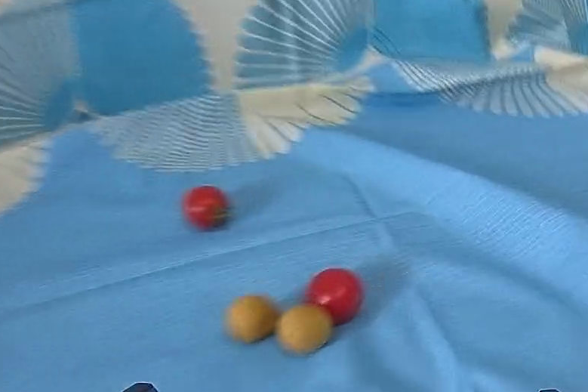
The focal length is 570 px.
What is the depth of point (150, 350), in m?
0.294
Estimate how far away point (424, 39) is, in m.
0.541
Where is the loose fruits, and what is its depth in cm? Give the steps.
Location: (294, 316)
Edge pixels: (275, 329), (333, 329)
Size in the image = 333 - 275 = 58 px
Real size ≈ 3.0 cm
Depth = focal length × real size / size in the image = 570 × 3.0 / 58 = 29.5 cm
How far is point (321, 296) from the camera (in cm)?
29.9
